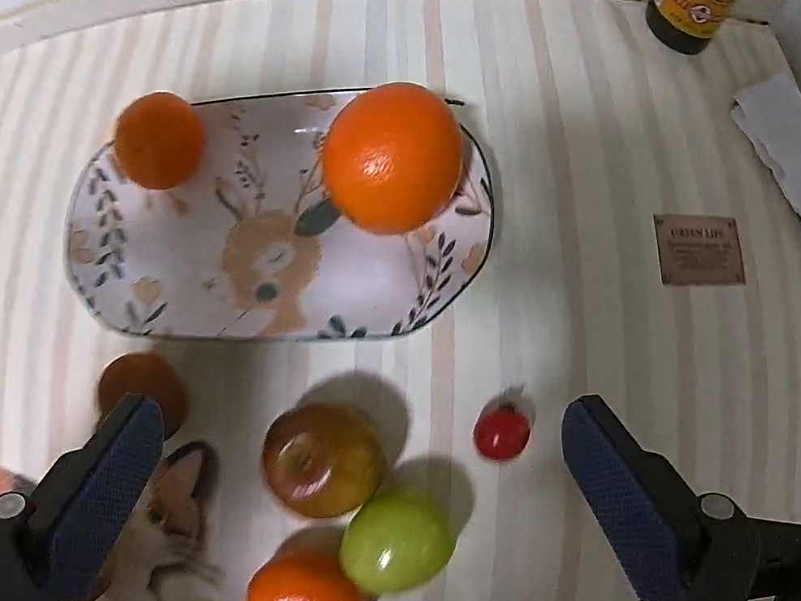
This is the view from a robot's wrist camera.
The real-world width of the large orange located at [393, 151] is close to 7.6 centimetres.
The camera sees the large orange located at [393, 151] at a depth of 24.1 centimetres.
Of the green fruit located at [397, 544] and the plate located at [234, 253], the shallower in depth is the green fruit.
